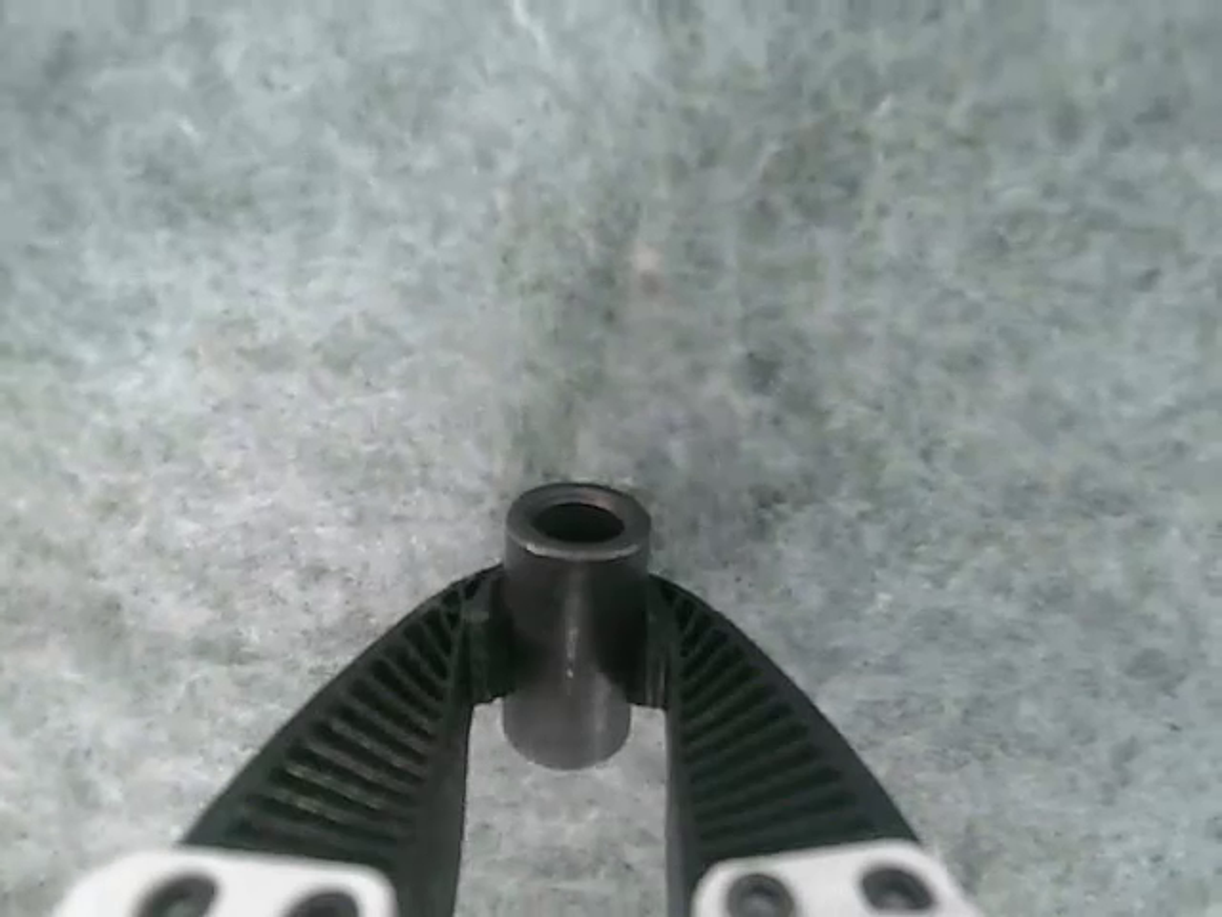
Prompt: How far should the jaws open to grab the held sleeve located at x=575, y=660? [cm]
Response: ~1.8cm

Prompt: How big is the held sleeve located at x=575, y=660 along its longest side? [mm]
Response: ~39mm

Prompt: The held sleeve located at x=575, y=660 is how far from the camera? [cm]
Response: ~11.1cm

